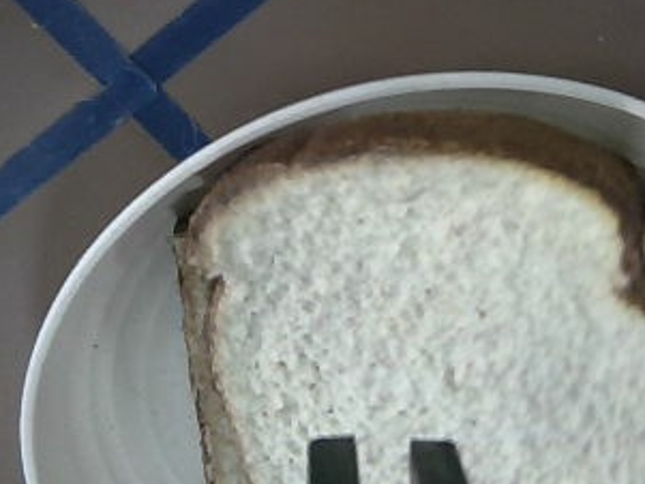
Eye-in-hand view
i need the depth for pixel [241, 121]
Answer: About 0.226 m from the camera.
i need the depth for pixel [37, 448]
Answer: About 0.239 m from the camera.
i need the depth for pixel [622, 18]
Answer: About 0.219 m from the camera.
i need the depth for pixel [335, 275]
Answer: About 0.209 m from the camera.
